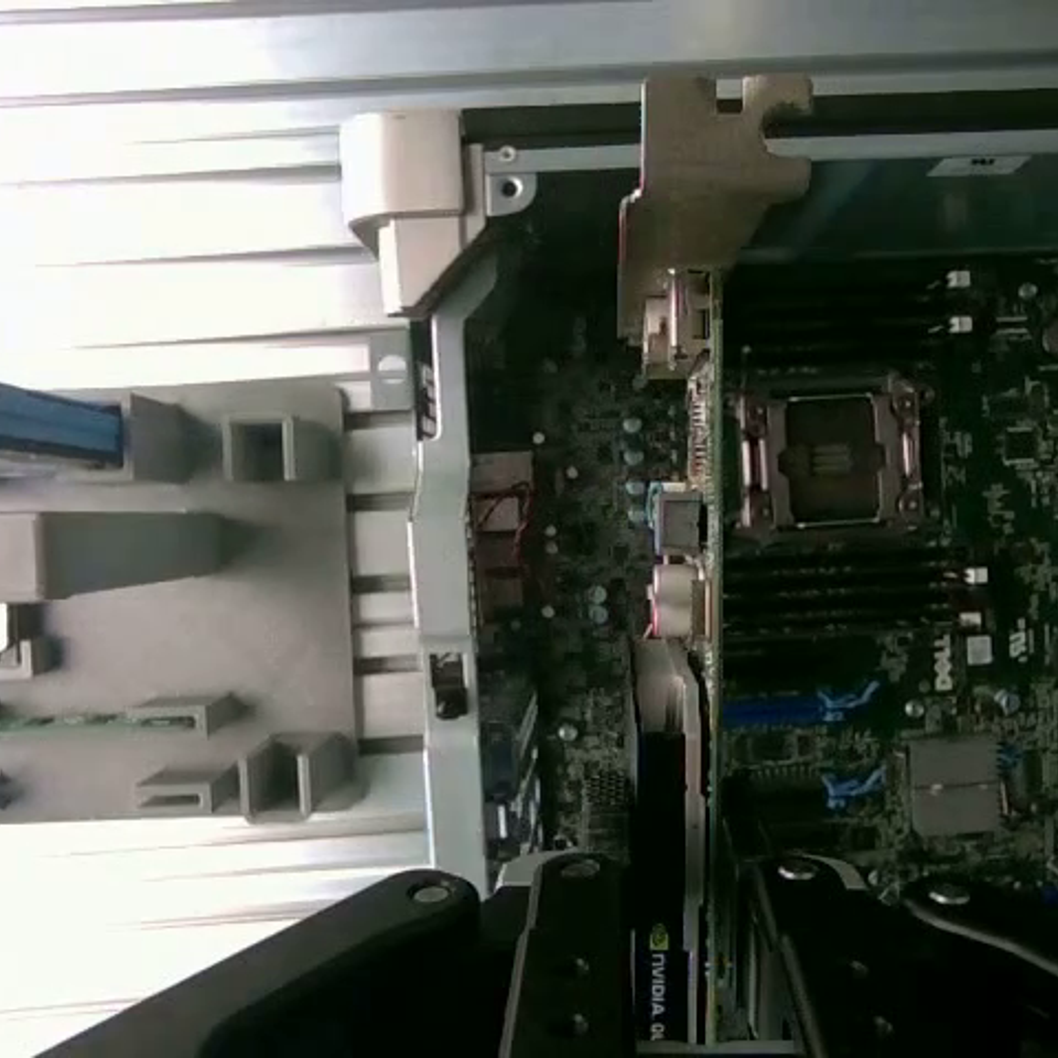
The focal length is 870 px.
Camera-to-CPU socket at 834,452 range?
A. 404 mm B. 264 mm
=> A
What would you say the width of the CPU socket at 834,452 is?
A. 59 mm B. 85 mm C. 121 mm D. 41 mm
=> B
